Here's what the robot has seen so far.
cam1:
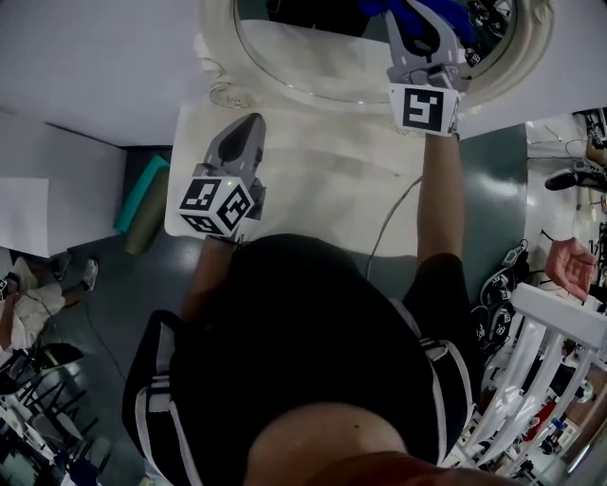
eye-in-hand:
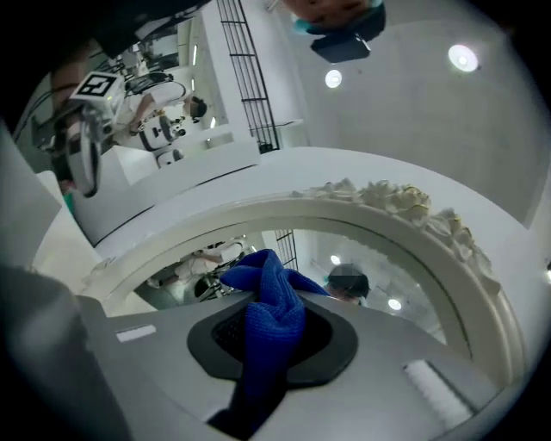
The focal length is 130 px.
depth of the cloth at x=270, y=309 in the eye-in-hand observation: 0.072 meters
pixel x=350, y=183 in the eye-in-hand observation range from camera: 0.188 meters
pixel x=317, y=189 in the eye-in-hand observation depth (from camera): 0.216 meters
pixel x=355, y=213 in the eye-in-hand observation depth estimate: 0.169 meters
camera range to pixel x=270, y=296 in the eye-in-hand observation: 0.080 meters
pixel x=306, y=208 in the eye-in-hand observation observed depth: 0.216 meters
